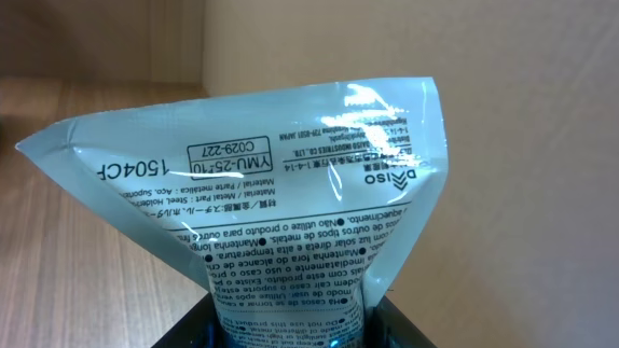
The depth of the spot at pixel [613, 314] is 14.7 centimeters.
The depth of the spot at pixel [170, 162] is 6.6 centimeters.
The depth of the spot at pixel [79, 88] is 65.6 centimeters.
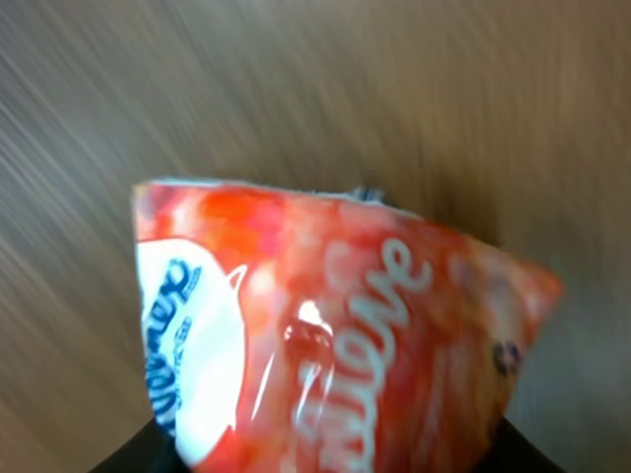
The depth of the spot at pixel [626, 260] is 8.2 centimeters.
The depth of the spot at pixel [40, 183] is 9.7 centimeters.
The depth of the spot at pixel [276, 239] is 5.8 centimeters.
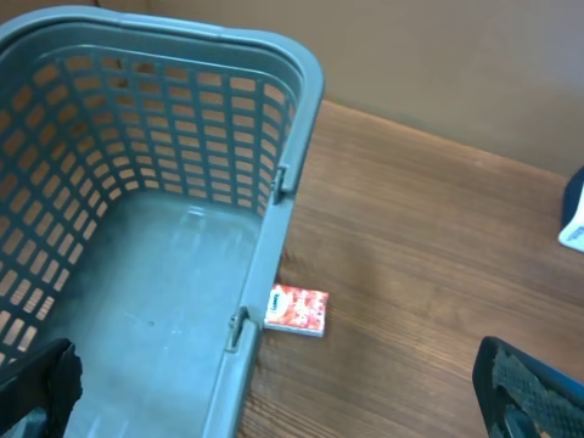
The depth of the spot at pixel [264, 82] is 37.3 centimeters.
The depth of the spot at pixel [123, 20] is 36.7 centimeters.
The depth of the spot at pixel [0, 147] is 35.4 centimeters.
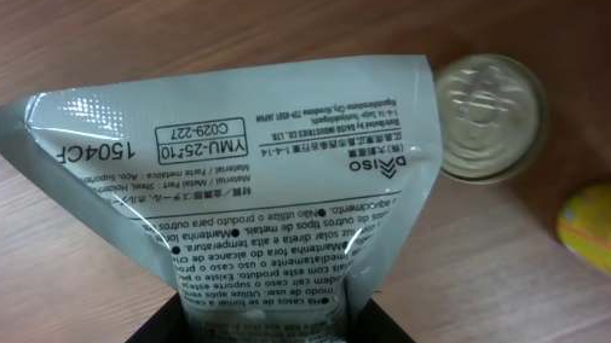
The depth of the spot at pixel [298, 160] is 6.8 centimeters.
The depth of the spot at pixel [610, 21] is 26.3 centimeters.
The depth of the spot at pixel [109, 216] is 6.7 centimeters.
